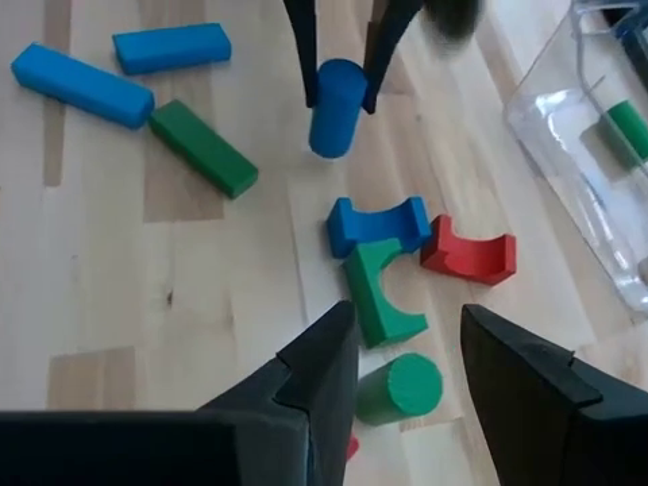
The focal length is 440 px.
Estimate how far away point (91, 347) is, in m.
0.22
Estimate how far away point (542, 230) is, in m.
0.36
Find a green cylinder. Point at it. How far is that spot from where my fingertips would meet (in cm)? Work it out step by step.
Where the fingertips would meet: at (419, 319), depth: about 10.9 cm
Green cylinder: at (398, 385), depth: about 20.7 cm
Ahead = object depth - fingertip depth = 20.7 - 10.9 = 9.8 cm
Right of the fingertips: about 0.0 cm
Down from the fingertips: about 4.8 cm
Straight-line distance = sqrt(ahead^2 + right^2 + down^2) = sqrt(9.8^2 + 0.0^2 + 4.8^2) = 10.9 cm
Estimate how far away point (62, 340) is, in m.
0.22
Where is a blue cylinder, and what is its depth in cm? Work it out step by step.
Pixel: (336, 110)
Opposite edges: (315, 105), (359, 112)
Apparent size = sqrt((359 - 315)^2 + (112 - 105)^2) = 45 px
True size: about 2.7 cm
Depth = focal length * true size / apparent size = 440 * 2.7 / 45 = 26.4 cm
